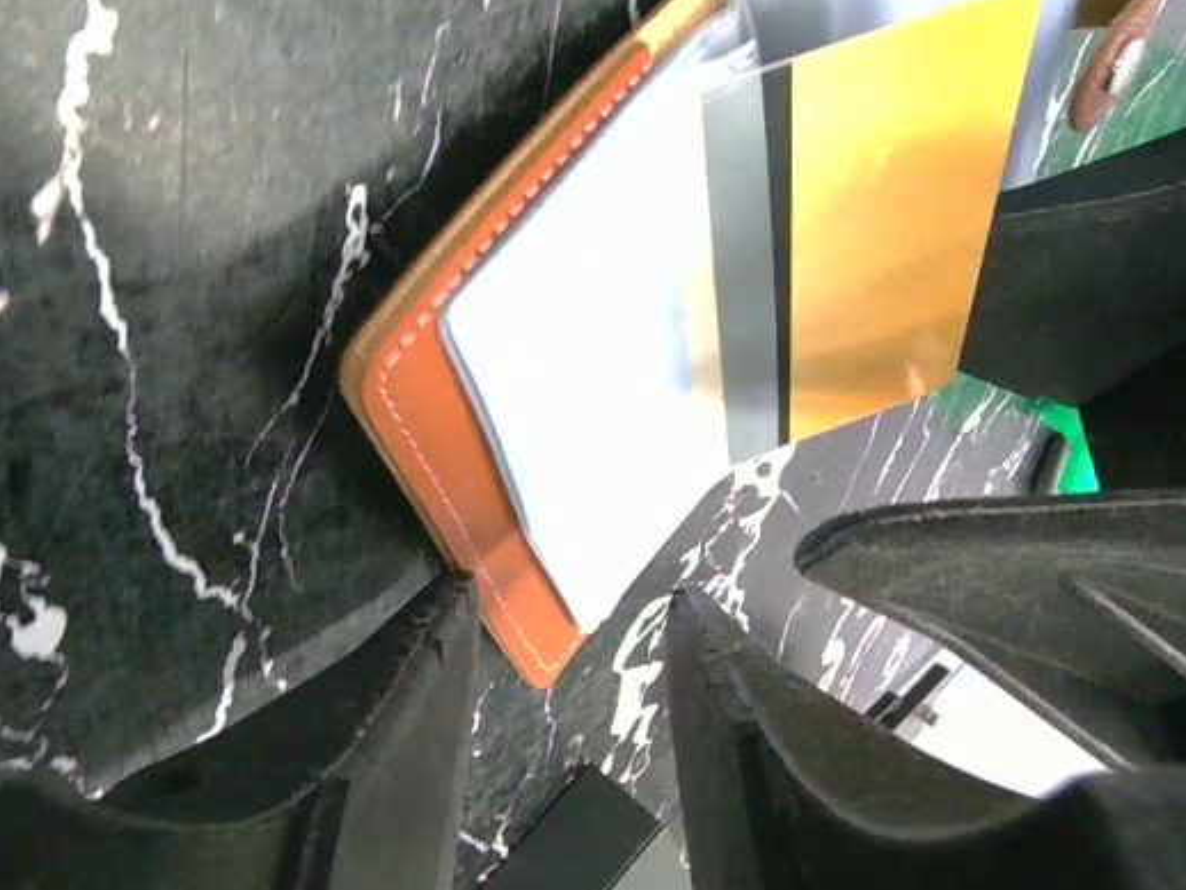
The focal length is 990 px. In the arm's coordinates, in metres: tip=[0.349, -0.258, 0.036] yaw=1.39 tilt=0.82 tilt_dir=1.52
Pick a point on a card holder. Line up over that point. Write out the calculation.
Card holder: at (465, 447)
Going straight down, the gripper lands at: (519, 561)
Gap right in the image ≈ -0.007 m
Gap up in the image ≈ 0.028 m
Image right, in the arm's axes = (cos(yaw), sin(yaw)) = (cos(1.39), sin(1.39)) = (0.180, 0.984)
Image up, in the arm's axes = (-sin(yaw), cos(yaw)) = (-0.984, 0.180)
Move = gap right × image right + gap up × image up = -0.007 × (0.180, 0.984) + 0.028 × (-0.984, 0.180) = (-0.029, -0.002) m
New position = tip + move = (0.349, -0.258) + (-0.029, -0.002) = (0.320, -0.260) m
Length of the move = √((-0.029)² + (-0.002)²) = 0.029 m
Already lined up (within 0.02 m)? 0.029 ≥ 0.02, so no
